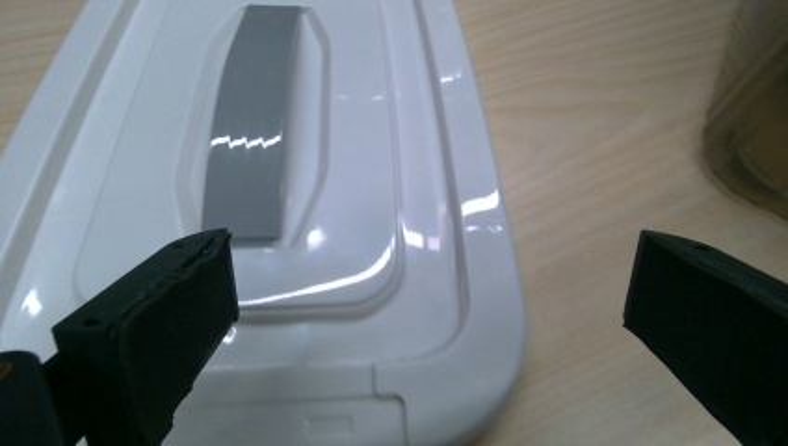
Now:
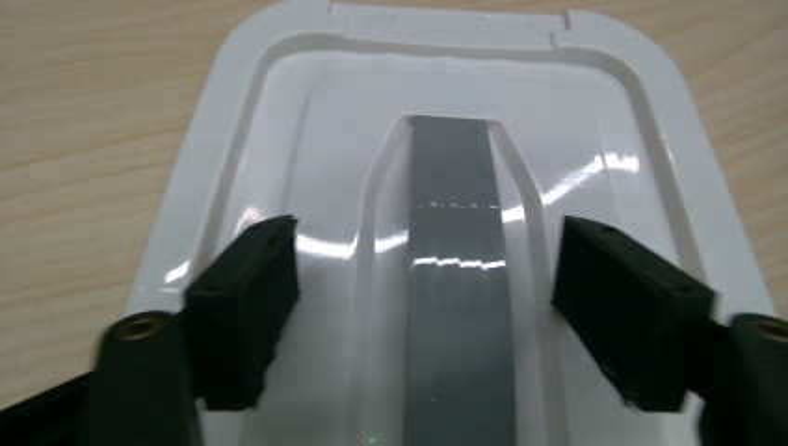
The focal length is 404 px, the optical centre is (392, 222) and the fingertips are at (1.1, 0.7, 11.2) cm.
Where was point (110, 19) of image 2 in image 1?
out of view
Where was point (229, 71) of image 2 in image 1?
out of view
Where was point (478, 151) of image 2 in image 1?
[286, 38]
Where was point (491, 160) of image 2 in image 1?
[295, 45]
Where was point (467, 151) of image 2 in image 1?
[277, 38]
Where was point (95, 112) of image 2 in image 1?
out of view
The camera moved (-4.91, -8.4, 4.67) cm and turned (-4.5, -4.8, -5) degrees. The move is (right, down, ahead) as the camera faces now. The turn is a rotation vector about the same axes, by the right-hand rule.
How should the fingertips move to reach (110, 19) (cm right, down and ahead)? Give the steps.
Same point in image 1: out of view, so can't triangulate
Depth: about 16.5 cm
Right of the camera = (x - centre x) * depth / focal length = (110 - 392) * 16.5 / 404 = -11.5 cm
Down from the camera = (y - centre y) * depth / focal length = (19 - 222) * 16.5 / 404 = -8.3 cm
Offset = (right, down, depth) - fingertips = (-11.5, -8.3, 16.5) - (1.1, 0.7, 11.2) = (-12.6, -9.0, 5.3) cm
If I closed now, would that point be between the fingertips? no
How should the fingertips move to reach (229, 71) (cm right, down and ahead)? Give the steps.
Same point in image 1: out of view, so can't triangulate
Depth: about 14.0 cm
Right of the camera = (x - centre x) * depth / focal length = (229 - 392) * 14.0 / 404 = -5.6 cm
Down from the camera = (y - centre y) * depth / focal length = (71 - 222) * 14.0 / 404 = -5.2 cm
Offset = (right, down, depth) - fingertips = (-5.6, -5.2, 14.0) - (1.1, 0.7, 11.2) = (-6.7, -5.9, 2.8) cm
If I closed now, would that point be between the fingertips? no
